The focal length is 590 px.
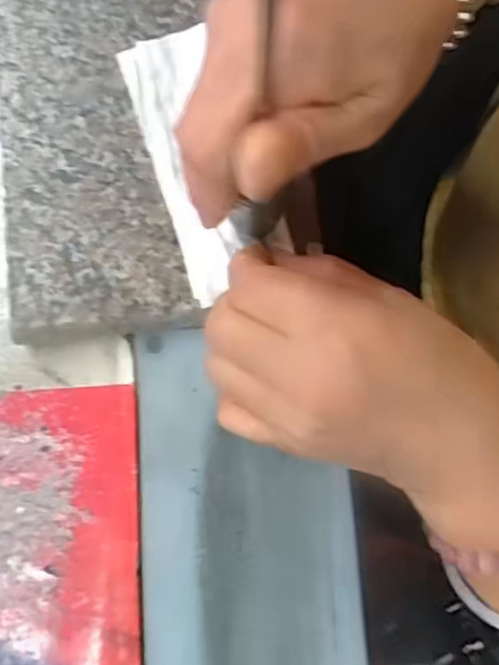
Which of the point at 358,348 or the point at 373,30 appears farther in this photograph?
the point at 358,348

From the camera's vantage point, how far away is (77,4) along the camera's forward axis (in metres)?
0.266

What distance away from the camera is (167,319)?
0.268m

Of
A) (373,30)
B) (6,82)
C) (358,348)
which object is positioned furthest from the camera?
(6,82)

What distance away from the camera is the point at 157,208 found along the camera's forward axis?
0.879ft

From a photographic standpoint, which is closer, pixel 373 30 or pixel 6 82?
pixel 373 30

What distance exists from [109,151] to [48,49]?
6.3 cm

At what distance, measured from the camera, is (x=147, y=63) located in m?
0.259

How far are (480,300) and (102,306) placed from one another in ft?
0.769

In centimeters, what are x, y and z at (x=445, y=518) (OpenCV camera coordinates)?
(7.2, 6.6, 24.8)

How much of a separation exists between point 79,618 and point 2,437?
0.085 meters

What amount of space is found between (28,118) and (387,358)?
198mm

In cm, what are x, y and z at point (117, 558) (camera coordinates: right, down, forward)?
(-6.0, 9.6, 28.3)

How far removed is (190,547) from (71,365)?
96 mm

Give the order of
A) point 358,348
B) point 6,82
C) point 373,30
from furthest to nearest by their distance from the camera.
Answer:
1. point 6,82
2. point 358,348
3. point 373,30

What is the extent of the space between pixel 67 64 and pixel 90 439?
0.182 m

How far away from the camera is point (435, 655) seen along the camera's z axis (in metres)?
0.263

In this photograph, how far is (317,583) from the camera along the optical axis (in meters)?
0.288

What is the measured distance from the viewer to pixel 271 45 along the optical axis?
0.528ft

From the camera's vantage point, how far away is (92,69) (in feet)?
0.873

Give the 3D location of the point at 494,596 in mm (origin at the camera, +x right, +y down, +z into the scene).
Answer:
(94, 98, 264)

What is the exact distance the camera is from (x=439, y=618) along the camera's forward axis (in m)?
0.273

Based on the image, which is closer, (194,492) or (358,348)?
(358,348)
